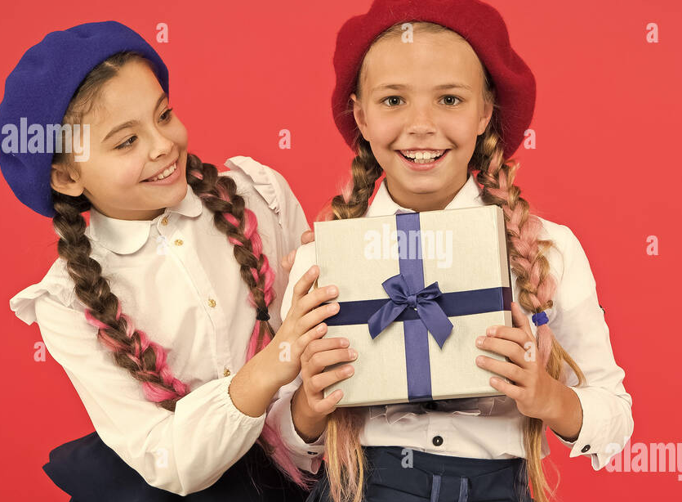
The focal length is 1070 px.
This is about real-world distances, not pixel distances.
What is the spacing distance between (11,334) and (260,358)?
1.97 meters

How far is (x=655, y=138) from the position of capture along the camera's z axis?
352 centimetres

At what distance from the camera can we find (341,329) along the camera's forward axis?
6.65ft

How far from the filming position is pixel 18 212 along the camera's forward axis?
3721mm

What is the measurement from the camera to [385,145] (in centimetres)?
220

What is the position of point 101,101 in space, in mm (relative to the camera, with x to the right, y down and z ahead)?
(-482, -301, 2211)

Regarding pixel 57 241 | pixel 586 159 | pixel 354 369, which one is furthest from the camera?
pixel 586 159

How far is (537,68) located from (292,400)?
1.80m

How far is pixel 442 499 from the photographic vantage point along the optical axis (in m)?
2.05

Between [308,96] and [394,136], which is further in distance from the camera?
[308,96]

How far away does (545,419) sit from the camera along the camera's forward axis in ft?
6.77

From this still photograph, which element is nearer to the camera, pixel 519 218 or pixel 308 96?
pixel 519 218

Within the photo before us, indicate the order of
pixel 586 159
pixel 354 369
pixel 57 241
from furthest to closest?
pixel 586 159
pixel 57 241
pixel 354 369

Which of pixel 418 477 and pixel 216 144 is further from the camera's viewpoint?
pixel 216 144

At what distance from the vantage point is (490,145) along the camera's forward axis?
2303 millimetres

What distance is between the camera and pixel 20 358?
378 cm

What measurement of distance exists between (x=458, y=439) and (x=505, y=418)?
4.4 inches

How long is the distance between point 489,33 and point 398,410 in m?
0.79

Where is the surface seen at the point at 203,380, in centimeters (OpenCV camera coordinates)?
(-30, 28, 233)

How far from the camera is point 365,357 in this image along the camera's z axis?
2015 millimetres

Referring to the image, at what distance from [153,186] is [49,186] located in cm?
22

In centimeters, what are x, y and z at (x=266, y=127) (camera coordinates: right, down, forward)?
(-25, -41, 363)

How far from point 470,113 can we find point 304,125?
4.86 feet
